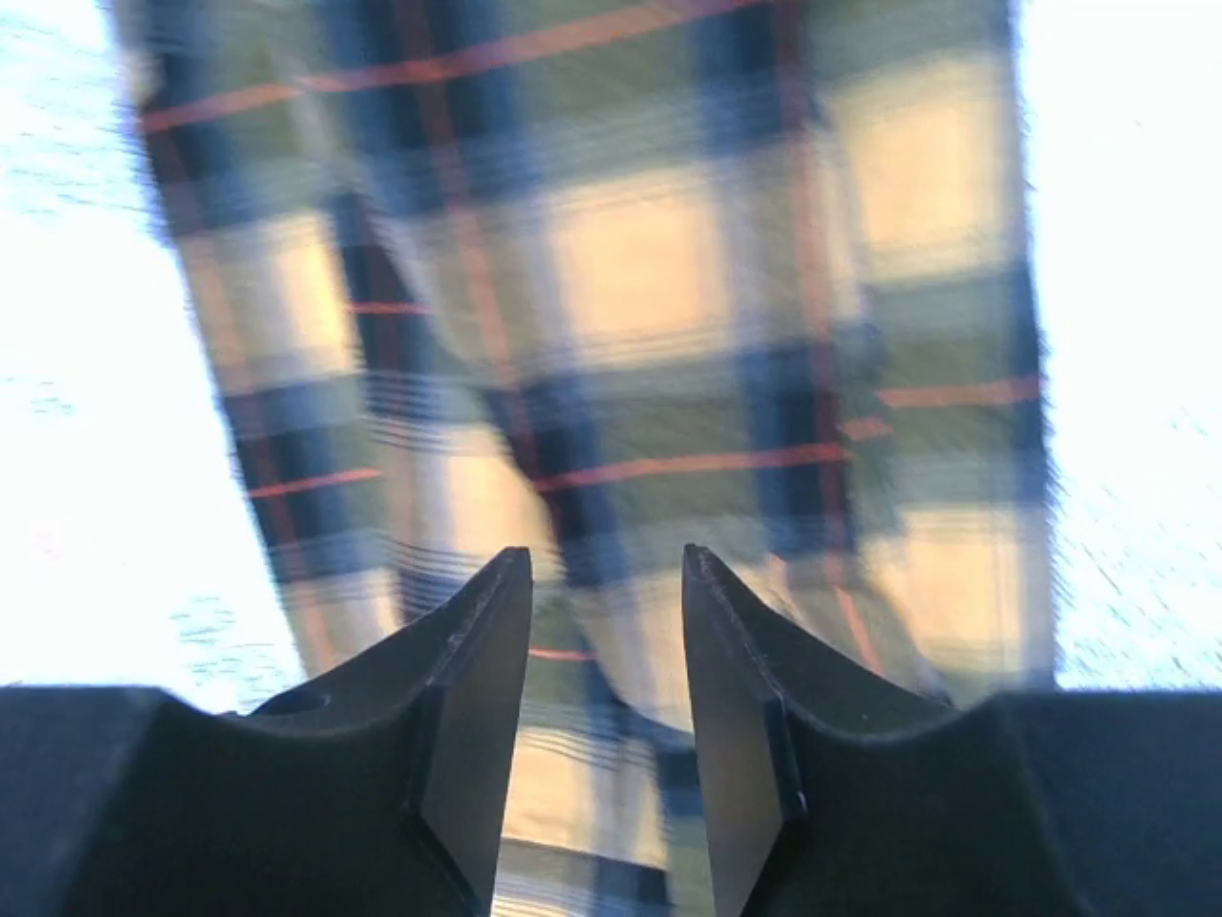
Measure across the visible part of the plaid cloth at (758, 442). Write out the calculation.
Real size ≈ 29.2 cm
Endpoints: (241, 463), (1041, 432)
Apparent size = √((1041 - 241)² + (463 - 432)²) = 801 px
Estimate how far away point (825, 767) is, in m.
0.049
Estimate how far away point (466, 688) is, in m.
0.086
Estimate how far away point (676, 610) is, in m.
0.267
